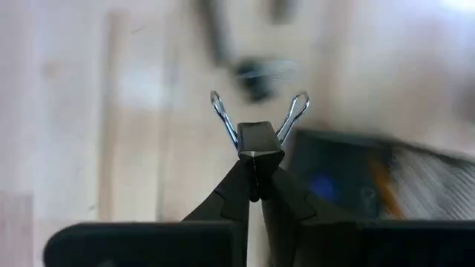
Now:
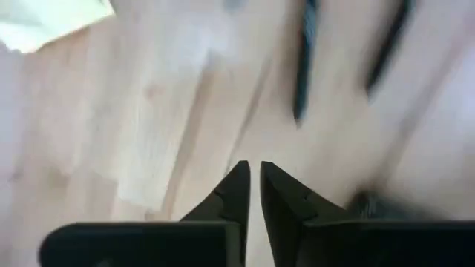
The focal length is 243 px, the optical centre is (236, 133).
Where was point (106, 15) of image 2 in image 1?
out of view
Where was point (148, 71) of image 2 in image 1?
[49, 45]
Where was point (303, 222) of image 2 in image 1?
on the gripper
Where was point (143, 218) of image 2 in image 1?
hidden
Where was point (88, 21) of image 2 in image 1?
out of view
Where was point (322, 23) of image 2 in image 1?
out of view
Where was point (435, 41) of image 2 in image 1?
out of view
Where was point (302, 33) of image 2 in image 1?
out of view
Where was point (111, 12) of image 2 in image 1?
out of view
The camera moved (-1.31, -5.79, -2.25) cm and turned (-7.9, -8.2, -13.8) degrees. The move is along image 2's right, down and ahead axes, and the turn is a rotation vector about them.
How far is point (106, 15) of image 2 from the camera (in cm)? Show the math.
Same point in image 1: out of view, so can't triangulate
Depth by eye: about 17.1 cm
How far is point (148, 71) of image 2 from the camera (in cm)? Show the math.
Same point in image 1: (49, 45)
Lens distortion: small
With the camera's turn undone = (49, 45) rotated by (7.9, 8.2, 13.8) degrees = (117, -23)
Parallax in y = -23 - 71 = -94 px
Pixels from centre = -23 - 133 = -156 px
Depth = (focal length * move down - pixels from centre * move ahead) / parallax = (243 * (-5.79) - (-156) * (-2.25)) / (-94) = (-1406.97 - 351) / (-94) = -1757.97 / (-94) = 18.7 cm
